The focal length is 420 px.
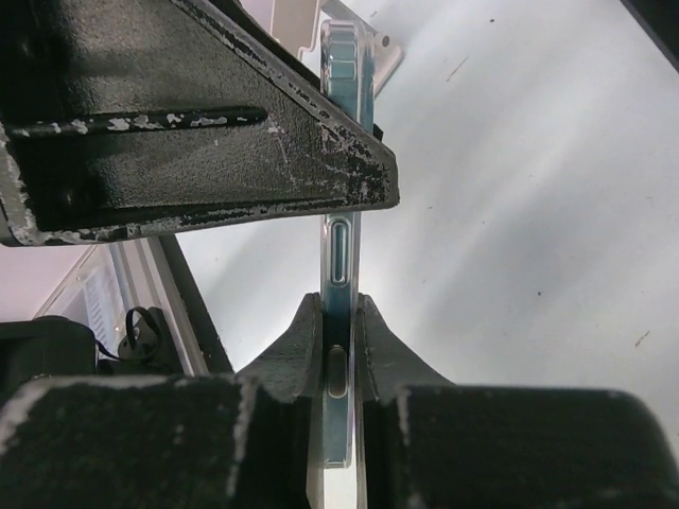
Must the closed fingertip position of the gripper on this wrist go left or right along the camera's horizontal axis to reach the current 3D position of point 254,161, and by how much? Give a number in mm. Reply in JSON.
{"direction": "left", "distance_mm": 20}

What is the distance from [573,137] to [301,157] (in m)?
0.238

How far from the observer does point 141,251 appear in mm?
508

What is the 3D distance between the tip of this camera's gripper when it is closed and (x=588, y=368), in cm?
15.5

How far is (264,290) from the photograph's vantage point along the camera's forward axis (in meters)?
0.373

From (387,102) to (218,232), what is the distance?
0.218 meters

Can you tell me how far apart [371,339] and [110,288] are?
0.513m

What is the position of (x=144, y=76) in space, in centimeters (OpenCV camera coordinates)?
(-4.3, -3.9, 8.9)

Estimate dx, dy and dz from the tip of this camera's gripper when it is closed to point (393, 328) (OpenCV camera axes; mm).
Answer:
(35, 32, 141)

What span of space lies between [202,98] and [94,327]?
0.512 meters

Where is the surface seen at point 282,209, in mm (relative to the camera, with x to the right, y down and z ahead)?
(-15, -12, 99)

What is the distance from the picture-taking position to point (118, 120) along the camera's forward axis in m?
0.090

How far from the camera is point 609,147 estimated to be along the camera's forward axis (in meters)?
0.252

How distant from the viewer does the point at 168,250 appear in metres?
0.495

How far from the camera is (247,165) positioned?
9.6cm

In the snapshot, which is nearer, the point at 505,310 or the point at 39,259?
the point at 505,310

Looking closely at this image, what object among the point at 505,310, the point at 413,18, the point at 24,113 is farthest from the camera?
the point at 413,18

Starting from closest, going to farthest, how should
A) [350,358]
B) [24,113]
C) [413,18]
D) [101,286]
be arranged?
[24,113] → [350,358] → [413,18] → [101,286]

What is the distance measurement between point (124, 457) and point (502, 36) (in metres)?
0.377

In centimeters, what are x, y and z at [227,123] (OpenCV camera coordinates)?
(-2.6, -3.0, 9.3)

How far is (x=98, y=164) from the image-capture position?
3.64 inches

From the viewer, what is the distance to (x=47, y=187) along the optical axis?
87 millimetres

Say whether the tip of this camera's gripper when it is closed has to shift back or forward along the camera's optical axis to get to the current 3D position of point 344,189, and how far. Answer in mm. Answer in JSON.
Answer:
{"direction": "back", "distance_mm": 51}

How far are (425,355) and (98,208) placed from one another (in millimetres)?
222

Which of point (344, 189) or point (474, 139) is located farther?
point (474, 139)

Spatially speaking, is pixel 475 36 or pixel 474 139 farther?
pixel 475 36

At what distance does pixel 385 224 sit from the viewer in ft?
1.065
